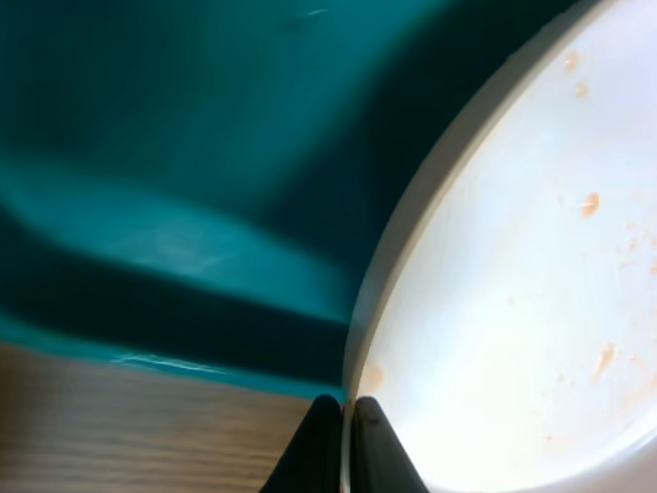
- Estimate, in the real 3D scene, the distance from the spot at (x=64, y=386) to the tray at (x=127, y=149). Answer in a sentence.
- As the crow flies, the spot at (x=64, y=386) to the tray at (x=127, y=149) is 67 mm.
- depth from camera for the spot at (x=279, y=293)
Answer in a sentence.
- As far as I can tell, the spot at (x=279, y=293) is 121 mm from the camera.
- Judging from the image, how far is the spot at (x=372, y=69) from the spot at (x=9, y=447)? Answer in a sentence.
- Measured in 3D, the distance from the spot at (x=372, y=69) to the spot at (x=9, y=447) is 134 mm.
- depth of the spot at (x=64, y=386)
Answer in a sentence.
- The z-distance from the camera to the spot at (x=64, y=386) is 121 mm.
- Has the tray at (x=127, y=149) got more than 200 mm of space between it and the camera? True or false?
- False
- Distance of the spot at (x=231, y=457) from the lens? Answer in a sentence.
- The spot at (x=231, y=457) lies at roughly 151 mm from the camera.
- So which is further, the spot at (x=372, y=69) or the spot at (x=144, y=368)? Answer in a sentence.
- Between the spot at (x=372, y=69) and the spot at (x=144, y=368), the greater distance from the camera belongs to the spot at (x=144, y=368).
